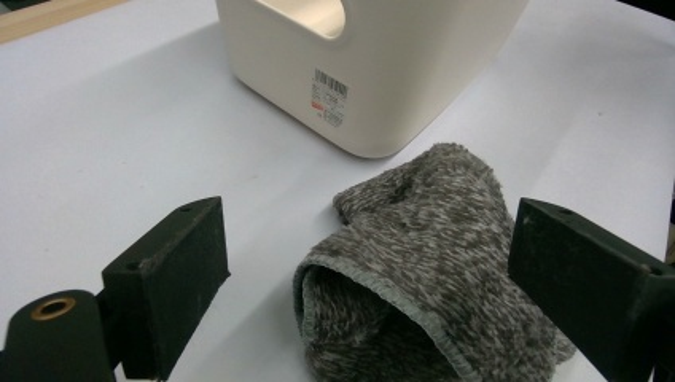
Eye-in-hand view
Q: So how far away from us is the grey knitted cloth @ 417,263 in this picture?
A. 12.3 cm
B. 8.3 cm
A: A.
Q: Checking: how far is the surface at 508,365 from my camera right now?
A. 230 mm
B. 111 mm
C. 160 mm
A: B.
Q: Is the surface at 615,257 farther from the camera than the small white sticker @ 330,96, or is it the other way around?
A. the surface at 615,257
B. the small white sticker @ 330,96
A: B.
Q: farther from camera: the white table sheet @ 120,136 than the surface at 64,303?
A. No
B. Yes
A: B.
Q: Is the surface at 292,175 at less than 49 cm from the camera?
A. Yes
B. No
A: A.
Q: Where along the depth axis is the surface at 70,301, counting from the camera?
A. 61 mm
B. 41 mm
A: A.
